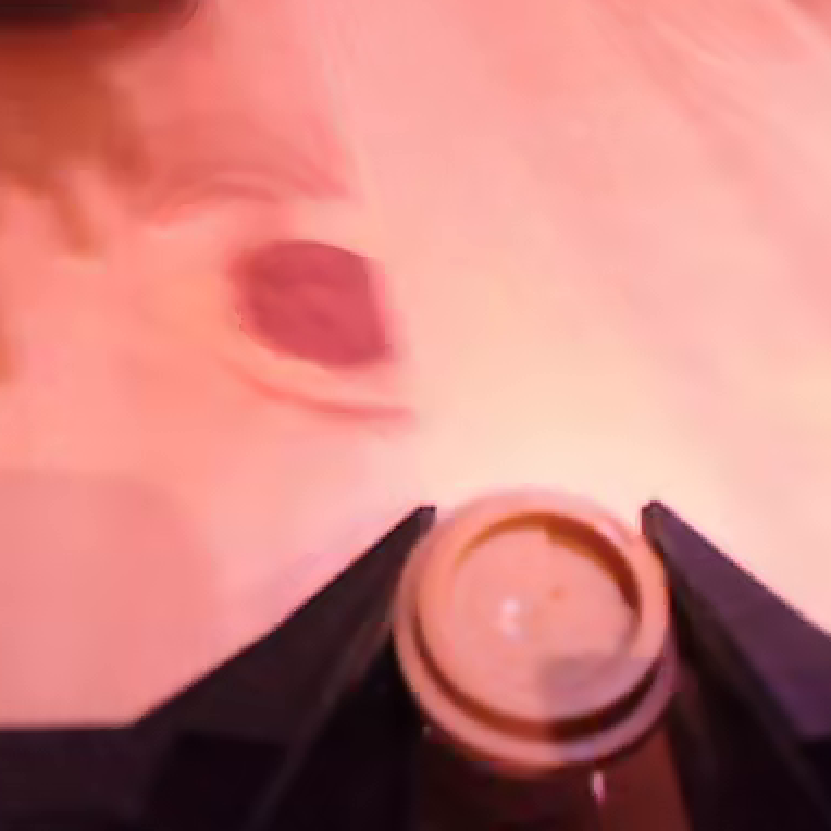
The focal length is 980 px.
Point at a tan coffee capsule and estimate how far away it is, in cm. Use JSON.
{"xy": [529, 612], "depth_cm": 9.9}
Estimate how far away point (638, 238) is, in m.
0.196
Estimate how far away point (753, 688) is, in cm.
8.1
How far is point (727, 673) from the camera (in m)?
0.086
